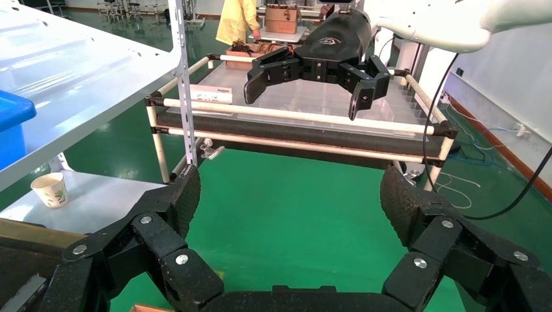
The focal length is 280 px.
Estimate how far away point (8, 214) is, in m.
0.750
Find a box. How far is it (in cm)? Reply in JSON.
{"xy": [17, 110], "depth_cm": 27.2}
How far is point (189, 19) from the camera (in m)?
4.753
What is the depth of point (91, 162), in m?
2.006
